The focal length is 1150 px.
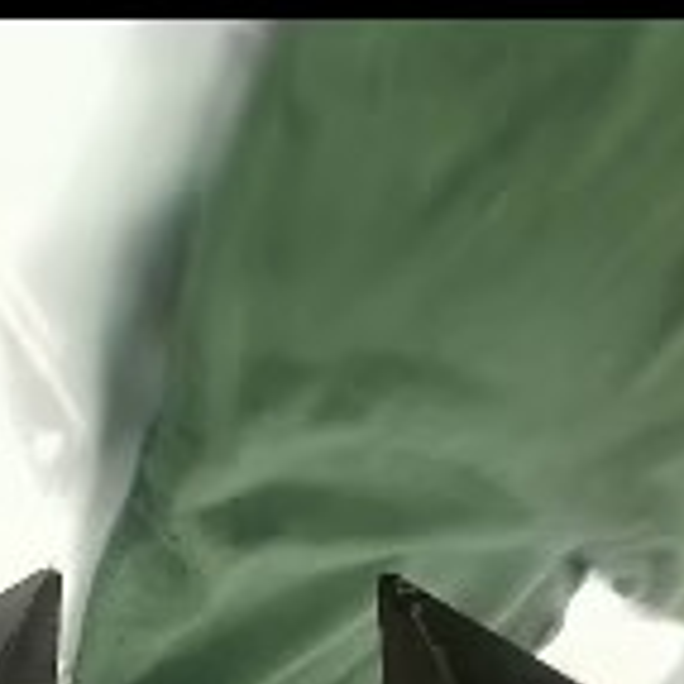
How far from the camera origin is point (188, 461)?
0.210m

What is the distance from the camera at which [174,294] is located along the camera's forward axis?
0.593ft

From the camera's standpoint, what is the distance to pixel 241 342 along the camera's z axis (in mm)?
201

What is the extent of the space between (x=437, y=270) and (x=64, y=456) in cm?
7.9

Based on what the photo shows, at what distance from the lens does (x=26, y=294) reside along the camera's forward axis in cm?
16.1

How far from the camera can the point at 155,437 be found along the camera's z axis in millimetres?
202

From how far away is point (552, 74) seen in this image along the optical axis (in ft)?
0.667

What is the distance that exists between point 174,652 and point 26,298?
0.127m

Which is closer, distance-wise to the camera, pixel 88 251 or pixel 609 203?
pixel 88 251

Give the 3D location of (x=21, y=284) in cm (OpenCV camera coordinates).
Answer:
(-4.5, -0.8, 16.0)

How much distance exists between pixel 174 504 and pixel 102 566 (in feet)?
0.063

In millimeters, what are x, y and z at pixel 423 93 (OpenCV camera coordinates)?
(13, -39, 186)

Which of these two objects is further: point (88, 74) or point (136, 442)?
point (136, 442)

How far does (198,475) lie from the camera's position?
21.5 centimetres

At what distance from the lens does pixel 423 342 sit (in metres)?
0.236

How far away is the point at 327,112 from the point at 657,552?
0.291 metres

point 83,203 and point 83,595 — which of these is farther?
point 83,595

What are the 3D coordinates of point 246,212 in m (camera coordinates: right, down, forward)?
(-0.015, -0.020, 0.179)

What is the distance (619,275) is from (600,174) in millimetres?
39

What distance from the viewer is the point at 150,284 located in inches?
6.93

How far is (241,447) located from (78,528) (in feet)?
0.113
